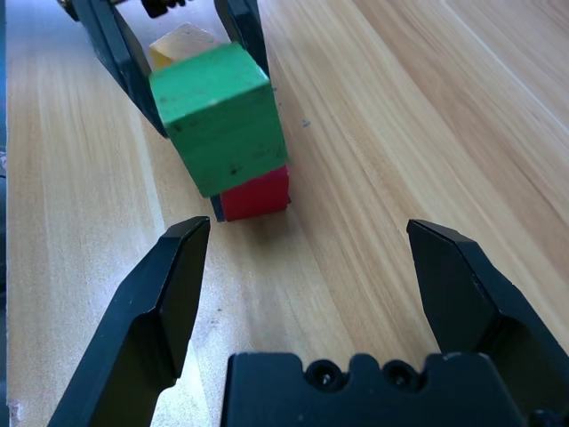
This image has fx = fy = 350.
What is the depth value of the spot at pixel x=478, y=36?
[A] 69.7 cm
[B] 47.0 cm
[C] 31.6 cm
C
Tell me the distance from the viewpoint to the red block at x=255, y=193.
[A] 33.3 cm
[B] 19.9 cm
B
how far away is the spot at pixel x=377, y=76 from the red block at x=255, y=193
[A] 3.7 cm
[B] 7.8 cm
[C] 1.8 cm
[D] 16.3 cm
D
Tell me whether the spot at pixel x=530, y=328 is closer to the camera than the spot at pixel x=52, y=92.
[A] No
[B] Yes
B
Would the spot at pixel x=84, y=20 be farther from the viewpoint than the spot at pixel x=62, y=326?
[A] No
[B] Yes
A
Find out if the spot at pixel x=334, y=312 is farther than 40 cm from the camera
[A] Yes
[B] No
B
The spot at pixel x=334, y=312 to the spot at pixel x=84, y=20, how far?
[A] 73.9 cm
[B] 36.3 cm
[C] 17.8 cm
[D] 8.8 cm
C
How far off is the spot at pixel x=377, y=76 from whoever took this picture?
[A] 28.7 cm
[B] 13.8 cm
A
